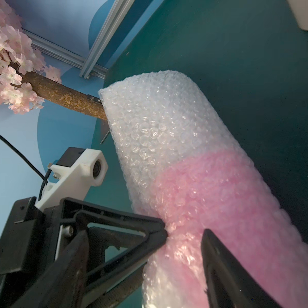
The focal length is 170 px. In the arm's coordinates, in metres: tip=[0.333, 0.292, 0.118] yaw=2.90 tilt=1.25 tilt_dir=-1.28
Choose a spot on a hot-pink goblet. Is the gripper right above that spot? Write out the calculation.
Hot-pink goblet: at (214, 192)
Going straight down, the gripper lands at: (182, 247)
Error right in the image: about 0.018 m
Error up in the image: about 0.030 m
Image right, in the arm's axes = (cos(yaw), sin(yaw)) = (cos(2.90), sin(2.90)) = (-0.971, 0.239)
Image up, in the arm's axes = (-sin(yaw), cos(yaw)) = (-0.239, -0.971)
Move = error right * image right + error up * image up = 0.018 * (-0.971, 0.239) + 0.030 * (-0.239, -0.971) = (-0.025, -0.025) m
Goal = tip + move = (0.333, 0.292) + (-0.025, -0.025) = (0.308, 0.267) m
Length of the move = sqrt((-0.025)^2 + (-0.025)^2) = 0.035 m
Lined up (within 0.02 m)? 0.035 >= 0.02, so no
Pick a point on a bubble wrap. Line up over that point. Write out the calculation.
Bubble wrap: at (160, 120)
Going straight down, the gripper lands at: (182, 247)
Error right in the image: about -0.010 m
Error up in the image: about 0.095 m
Image right, in the arm's axes = (cos(yaw), sin(yaw)) = (cos(2.90), sin(2.90)) = (-0.971, 0.239)
Image up, in the arm's axes = (-sin(yaw), cos(yaw)) = (-0.239, -0.971)
Move = error right * image right + error up * image up = -0.010 * (-0.971, 0.239) + 0.095 * (-0.239, -0.971) = (-0.013, -0.095) m
Goal = tip + move = (0.333, 0.292) + (-0.013, -0.095) = (0.320, 0.197) m
Length of the move = sqrt((-0.013)^2 + (-0.095)^2) = 0.096 m
Lined up before the move (within 0.02 m)? 0.096 >= 0.02, so no
